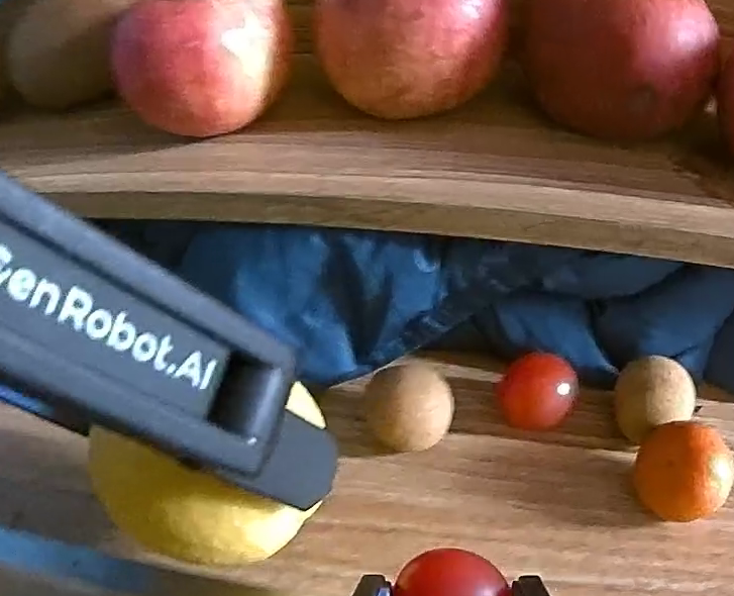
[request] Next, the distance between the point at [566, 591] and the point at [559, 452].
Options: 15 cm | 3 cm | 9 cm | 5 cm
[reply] 5 cm
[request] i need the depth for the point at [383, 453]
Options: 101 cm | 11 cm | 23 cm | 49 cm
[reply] 23 cm
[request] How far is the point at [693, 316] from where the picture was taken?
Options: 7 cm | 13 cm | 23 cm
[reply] 23 cm
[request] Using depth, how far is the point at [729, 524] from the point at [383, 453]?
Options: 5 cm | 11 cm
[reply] 11 cm
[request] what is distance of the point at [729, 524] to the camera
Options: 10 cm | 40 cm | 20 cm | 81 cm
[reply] 20 cm
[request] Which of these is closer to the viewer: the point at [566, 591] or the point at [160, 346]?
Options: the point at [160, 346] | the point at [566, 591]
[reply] the point at [160, 346]
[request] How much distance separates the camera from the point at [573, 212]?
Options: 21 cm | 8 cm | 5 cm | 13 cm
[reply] 21 cm
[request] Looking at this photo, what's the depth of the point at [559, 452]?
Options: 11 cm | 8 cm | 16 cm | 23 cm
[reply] 23 cm
